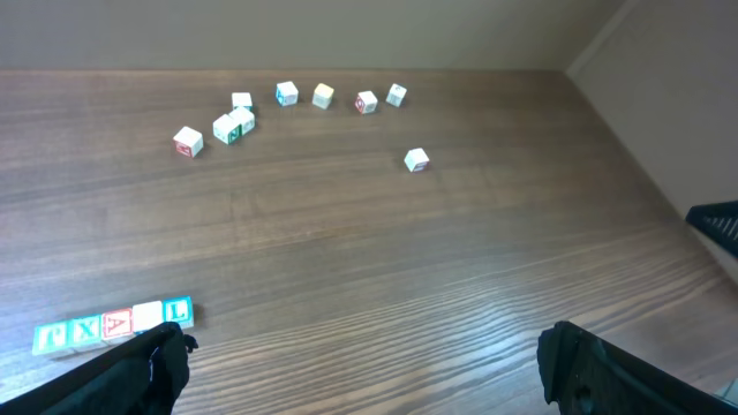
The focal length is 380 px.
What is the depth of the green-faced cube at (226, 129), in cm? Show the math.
Physical size ≈ 4.2 cm
Endpoints: (215, 121), (237, 137)
Size in pixels = √((237 − 215)² + (137 − 121)²) = 27 px
Depth = focal length × physical size / size in pixels = 380 × 4.2 / 27 = 59.1 cm
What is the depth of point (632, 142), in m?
0.921
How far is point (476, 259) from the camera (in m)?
0.631
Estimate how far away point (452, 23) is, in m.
0.780
